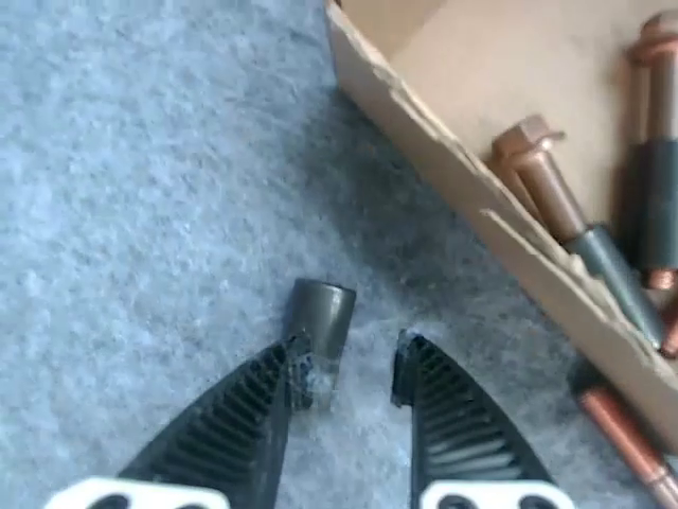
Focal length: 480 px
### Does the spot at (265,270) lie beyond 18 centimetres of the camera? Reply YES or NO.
NO

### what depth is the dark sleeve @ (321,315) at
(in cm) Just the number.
12.7

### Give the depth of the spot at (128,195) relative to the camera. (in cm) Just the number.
14.5

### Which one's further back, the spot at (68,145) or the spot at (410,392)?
spot at (68,145)

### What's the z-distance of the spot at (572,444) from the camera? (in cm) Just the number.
14.0

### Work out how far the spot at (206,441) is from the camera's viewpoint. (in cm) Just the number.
8.6

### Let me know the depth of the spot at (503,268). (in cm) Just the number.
14.3

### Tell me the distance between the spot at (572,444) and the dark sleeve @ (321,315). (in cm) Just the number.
8.3

